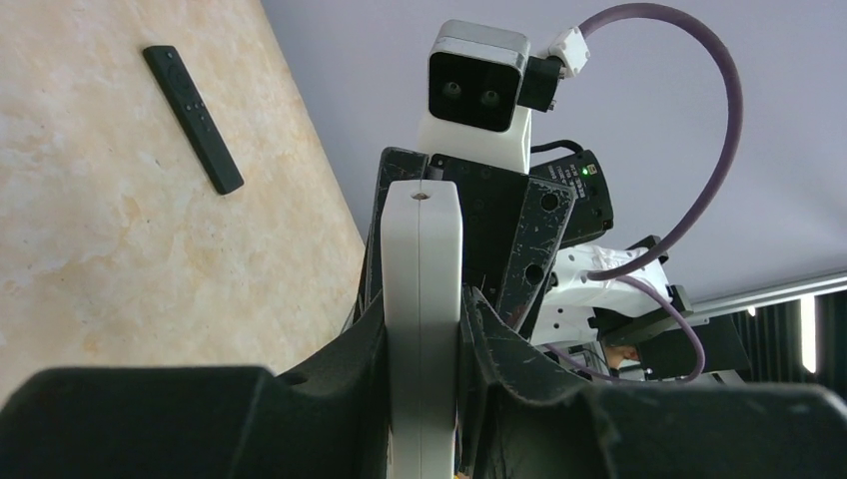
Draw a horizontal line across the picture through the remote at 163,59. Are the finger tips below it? Yes.
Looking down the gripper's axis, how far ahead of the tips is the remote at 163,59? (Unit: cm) 31.1 centimetres.
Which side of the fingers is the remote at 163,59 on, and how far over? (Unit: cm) Left 25.5 centimetres.
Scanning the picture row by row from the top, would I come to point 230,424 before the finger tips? No.
